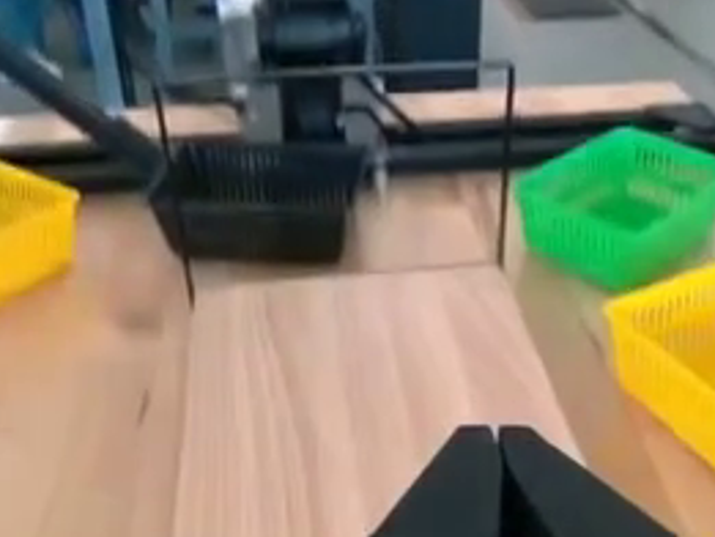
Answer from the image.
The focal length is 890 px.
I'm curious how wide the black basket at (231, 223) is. Something like 15.0 centimeters.
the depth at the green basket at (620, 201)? Its depth is about 74.7 centimeters.
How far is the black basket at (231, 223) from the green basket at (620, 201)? Somewhere around 32.2 centimeters.
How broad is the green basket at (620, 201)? 13.6 centimeters, roughly.
